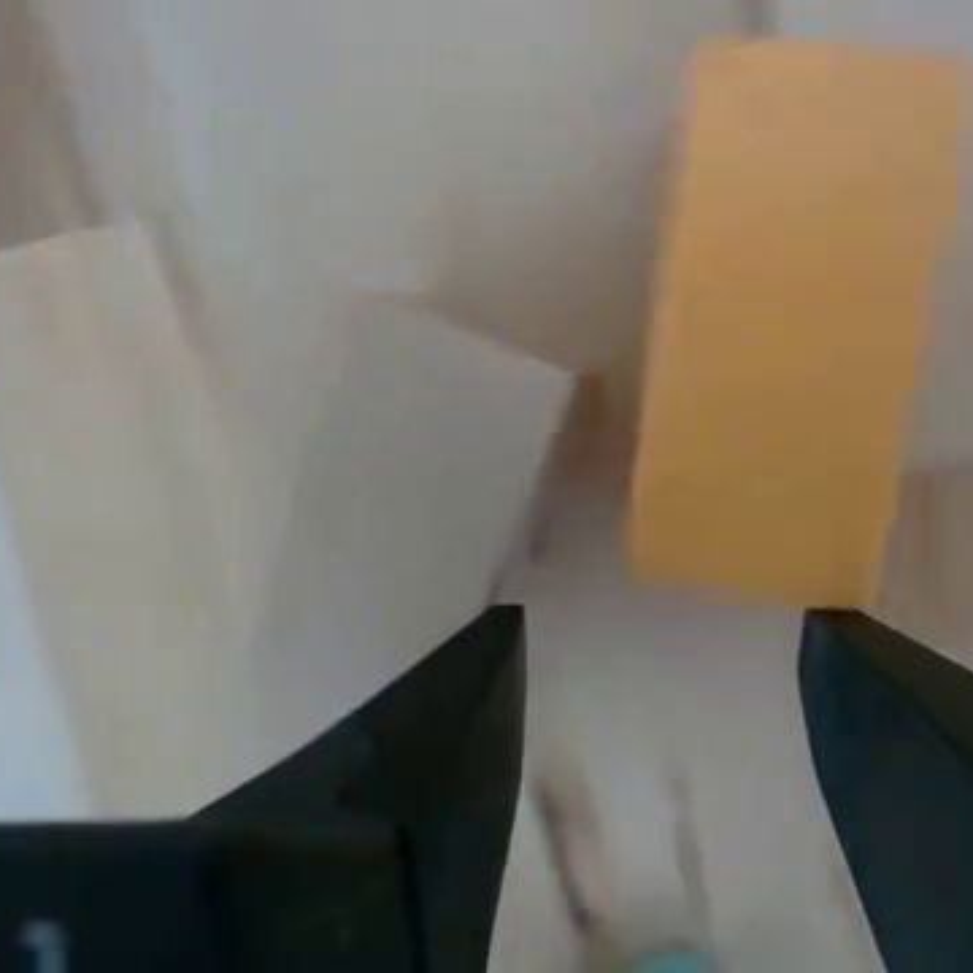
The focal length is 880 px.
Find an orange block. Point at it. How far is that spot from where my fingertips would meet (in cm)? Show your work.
Where the fingertips would meet: pixel (662, 642), depth ≈ 10.9 cm
Orange block: pixel (801, 352), depth ≈ 9.7 cm
Ahead = object depth - fingertip depth = 9.7 - 10.9 = -1.2 cm
Right of the fingertips ≈ 1.4 cm
Down from the fingertips ≈ -3.4 cm
Total distance = √(ahead² + right² + down²) = √((-1.2)² + 1.4² + (-3.4)²) = 3.9 cm
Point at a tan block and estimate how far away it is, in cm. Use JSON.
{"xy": [109, 487], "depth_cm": 14.1}
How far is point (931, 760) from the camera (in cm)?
7.2
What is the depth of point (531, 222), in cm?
12.7
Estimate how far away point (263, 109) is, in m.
0.128
